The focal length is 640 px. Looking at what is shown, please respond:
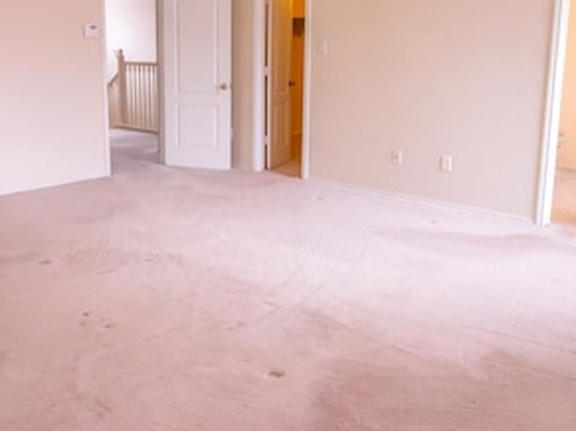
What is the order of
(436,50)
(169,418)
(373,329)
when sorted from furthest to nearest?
(436,50)
(373,329)
(169,418)

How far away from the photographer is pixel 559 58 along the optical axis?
15.8ft

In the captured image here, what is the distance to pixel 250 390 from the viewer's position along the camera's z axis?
2.65 m

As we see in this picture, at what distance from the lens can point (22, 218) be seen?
482cm

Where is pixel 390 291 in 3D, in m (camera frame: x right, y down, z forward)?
(0.56, 0.41, 3.72)

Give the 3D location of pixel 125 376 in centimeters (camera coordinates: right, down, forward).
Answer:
(-69, 68, 268)

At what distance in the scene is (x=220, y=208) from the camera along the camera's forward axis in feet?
17.4

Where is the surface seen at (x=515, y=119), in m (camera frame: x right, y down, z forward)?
(1.71, -0.75, 5.09)

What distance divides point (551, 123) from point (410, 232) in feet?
4.31

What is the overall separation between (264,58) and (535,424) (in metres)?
4.77

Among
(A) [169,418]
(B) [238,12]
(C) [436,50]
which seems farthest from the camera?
(B) [238,12]

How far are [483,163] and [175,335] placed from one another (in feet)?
10.6

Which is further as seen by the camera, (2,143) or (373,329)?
(2,143)

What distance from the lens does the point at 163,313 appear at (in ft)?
10.8

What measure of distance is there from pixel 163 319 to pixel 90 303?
0.45 m

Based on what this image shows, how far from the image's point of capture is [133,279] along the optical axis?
3.71 meters

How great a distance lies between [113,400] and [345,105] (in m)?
4.05

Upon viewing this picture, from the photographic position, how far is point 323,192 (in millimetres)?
5919

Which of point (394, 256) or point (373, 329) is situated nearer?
point (373, 329)

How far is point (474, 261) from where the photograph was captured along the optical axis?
4.26 meters

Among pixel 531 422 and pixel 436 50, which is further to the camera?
pixel 436 50

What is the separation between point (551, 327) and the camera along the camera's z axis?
11.1 feet

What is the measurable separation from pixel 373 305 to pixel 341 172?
9.10 ft
